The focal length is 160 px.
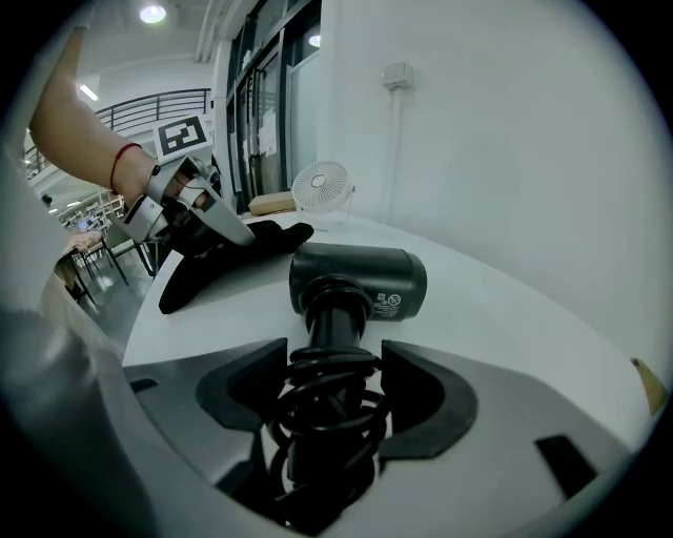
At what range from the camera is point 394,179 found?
46.5 centimetres

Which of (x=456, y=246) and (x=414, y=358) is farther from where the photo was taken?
(x=456, y=246)

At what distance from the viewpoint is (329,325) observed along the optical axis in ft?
0.347

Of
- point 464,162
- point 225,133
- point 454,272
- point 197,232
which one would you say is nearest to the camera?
point 197,232

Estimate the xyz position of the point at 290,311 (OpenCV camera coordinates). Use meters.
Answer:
(-0.047, 0.054, 0.170)

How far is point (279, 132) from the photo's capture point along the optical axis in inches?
49.56

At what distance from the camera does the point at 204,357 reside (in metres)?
0.063

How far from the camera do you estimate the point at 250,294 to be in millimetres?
189

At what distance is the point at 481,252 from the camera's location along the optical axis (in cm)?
33.8

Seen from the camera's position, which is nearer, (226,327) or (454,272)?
(226,327)

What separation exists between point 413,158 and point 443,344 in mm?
496

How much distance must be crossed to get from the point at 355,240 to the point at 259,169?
231.0 centimetres

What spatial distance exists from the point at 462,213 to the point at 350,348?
1.534 feet

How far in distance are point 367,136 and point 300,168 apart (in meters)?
1.094

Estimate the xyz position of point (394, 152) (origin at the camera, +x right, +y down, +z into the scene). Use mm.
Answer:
(199, -355, 430)

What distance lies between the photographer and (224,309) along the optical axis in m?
0.163

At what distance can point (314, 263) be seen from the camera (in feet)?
0.431

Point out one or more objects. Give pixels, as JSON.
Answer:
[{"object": "bag", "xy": [225, 257]}]
